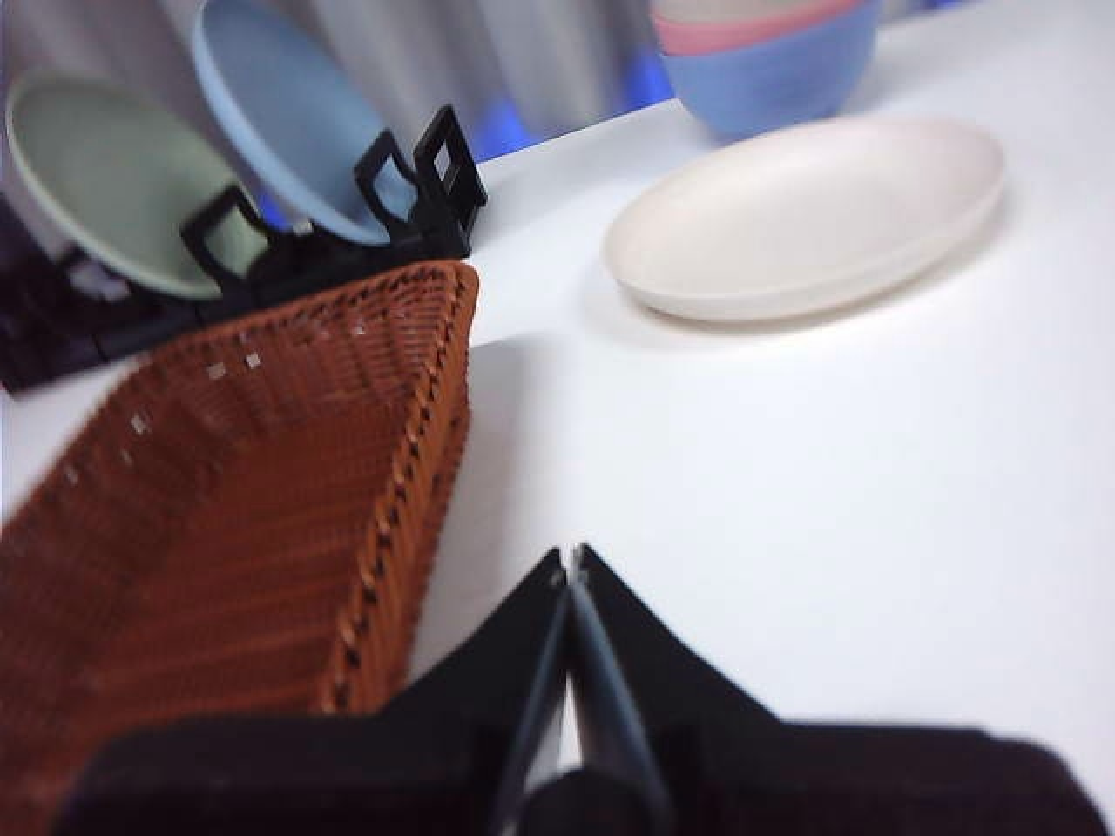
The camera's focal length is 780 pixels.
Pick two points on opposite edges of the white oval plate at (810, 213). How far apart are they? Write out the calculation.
Physical size: about 19.3 cm
Edges: (606, 265), (1004, 177)
Apparent size = sqrt((1004 - 606)^2 + (265 - 177)^2) = 408 px
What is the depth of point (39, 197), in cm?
53.1
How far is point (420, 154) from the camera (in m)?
0.551
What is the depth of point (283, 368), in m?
0.418
